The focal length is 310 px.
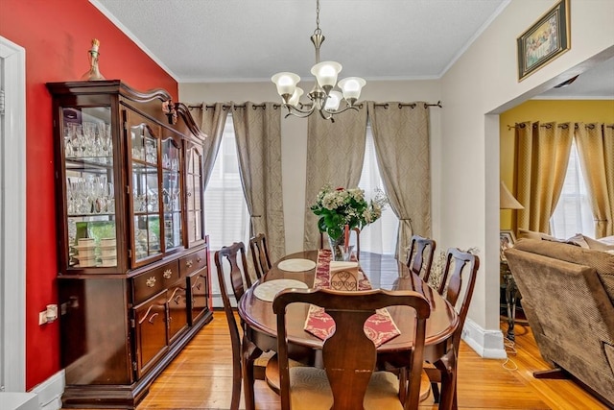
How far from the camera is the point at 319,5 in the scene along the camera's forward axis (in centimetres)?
232

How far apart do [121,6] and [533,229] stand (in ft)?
15.6

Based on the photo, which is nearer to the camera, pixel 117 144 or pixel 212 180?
pixel 117 144

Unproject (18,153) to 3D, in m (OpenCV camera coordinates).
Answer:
(-1.60, -0.29, 1.71)

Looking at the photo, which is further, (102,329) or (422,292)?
(102,329)

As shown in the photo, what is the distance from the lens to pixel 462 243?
3.07 m

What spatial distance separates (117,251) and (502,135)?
13.9 ft

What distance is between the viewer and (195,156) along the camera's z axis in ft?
10.7

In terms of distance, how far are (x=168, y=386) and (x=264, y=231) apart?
1811mm

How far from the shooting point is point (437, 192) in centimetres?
367

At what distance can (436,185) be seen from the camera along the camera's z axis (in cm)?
367

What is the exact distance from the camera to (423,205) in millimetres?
3598

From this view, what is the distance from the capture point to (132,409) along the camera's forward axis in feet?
6.41

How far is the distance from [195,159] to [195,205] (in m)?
0.49

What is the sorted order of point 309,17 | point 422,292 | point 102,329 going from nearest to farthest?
point 422,292 < point 102,329 < point 309,17

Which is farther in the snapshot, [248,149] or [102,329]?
[248,149]

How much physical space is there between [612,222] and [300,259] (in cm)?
408

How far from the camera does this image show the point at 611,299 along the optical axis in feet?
5.66

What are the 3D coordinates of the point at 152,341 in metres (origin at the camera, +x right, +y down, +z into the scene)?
(-1.13, 0.99, 2.23)

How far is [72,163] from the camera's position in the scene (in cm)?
199

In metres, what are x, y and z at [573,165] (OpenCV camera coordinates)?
(3.40, -0.50, 3.91)

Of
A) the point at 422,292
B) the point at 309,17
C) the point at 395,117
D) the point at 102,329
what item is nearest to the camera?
the point at 422,292

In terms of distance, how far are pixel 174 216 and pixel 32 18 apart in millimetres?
1586
